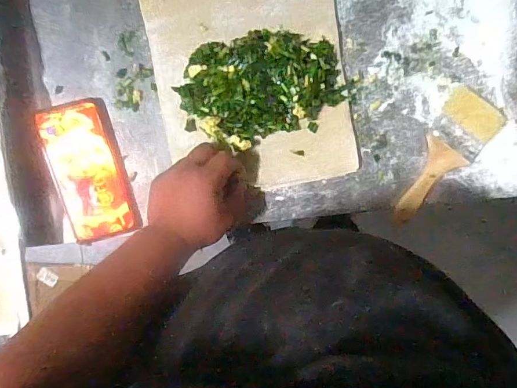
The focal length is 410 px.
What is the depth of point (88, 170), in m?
0.48
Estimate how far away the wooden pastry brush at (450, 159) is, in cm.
52.3
